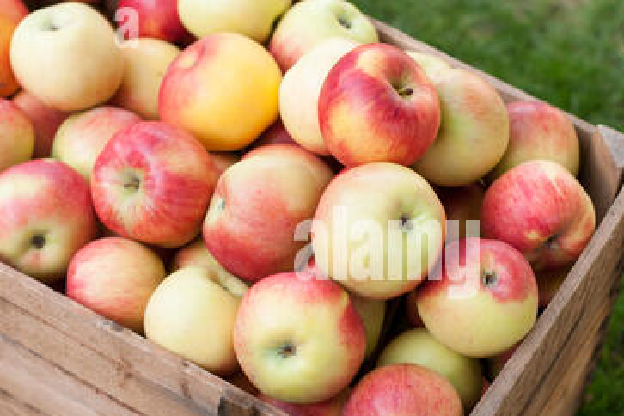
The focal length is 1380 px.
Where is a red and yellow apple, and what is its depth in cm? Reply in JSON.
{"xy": [263, 210], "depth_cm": 77.3}
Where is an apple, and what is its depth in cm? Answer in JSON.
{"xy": [379, 231], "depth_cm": 74.0}
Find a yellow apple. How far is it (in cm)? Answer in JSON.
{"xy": [195, 318], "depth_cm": 76.1}
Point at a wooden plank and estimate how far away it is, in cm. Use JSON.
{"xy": [538, 349], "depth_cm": 77.1}
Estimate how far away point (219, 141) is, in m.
0.84
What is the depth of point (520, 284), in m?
0.76
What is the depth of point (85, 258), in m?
0.80
